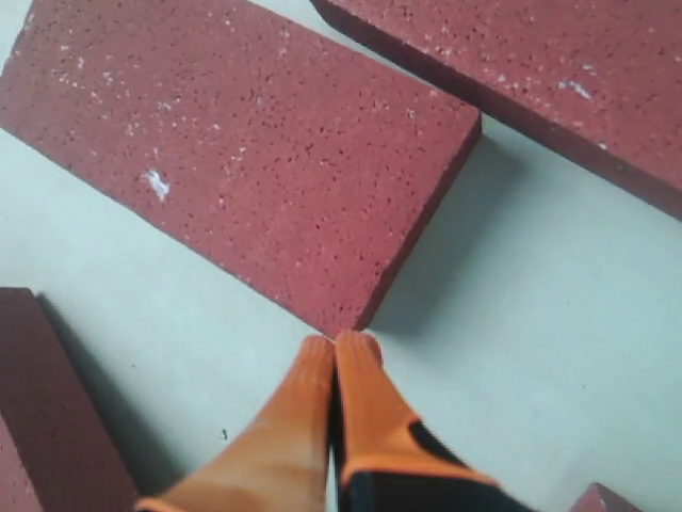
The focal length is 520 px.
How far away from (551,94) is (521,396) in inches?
5.54

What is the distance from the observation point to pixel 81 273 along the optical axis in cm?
33.0

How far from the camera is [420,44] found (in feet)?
0.732

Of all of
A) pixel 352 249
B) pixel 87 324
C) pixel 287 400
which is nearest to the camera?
pixel 287 400

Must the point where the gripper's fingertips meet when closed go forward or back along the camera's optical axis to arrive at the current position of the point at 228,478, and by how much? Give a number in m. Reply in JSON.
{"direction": "back", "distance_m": 0.056}

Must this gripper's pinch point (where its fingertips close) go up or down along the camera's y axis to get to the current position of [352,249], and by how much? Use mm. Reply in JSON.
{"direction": "up", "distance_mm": 25}

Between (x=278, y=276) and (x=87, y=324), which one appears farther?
(x=87, y=324)

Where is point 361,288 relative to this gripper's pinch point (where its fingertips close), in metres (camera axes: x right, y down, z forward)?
(0.010, -0.008, 0.106)

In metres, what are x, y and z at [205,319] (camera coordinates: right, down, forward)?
(-0.077, 0.050, 0.304)

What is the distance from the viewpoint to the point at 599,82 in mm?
203

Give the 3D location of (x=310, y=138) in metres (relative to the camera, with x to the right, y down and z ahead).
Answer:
(-0.013, -0.042, 0.233)

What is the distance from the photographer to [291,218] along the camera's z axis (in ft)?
0.770

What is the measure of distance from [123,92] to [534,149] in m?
0.204

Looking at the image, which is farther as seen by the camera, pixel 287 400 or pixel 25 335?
pixel 25 335

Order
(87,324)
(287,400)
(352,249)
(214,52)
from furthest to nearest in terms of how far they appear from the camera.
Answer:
(87,324) > (214,52) > (352,249) > (287,400)

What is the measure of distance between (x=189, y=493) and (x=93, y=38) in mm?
267

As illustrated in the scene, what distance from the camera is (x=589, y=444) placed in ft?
0.804

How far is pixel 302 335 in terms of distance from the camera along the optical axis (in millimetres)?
287

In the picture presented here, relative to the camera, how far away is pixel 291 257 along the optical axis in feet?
0.770

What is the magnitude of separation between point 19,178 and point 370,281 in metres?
0.259

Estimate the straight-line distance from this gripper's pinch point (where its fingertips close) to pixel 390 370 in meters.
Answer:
0.160

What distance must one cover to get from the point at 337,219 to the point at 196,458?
0.572ft

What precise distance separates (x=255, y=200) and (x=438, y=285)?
101mm

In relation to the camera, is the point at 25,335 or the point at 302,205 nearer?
the point at 302,205

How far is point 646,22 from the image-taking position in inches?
7.84

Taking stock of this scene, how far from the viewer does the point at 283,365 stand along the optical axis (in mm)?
289

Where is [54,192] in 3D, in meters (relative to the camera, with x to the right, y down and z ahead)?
(-0.181, -0.026, 0.338)
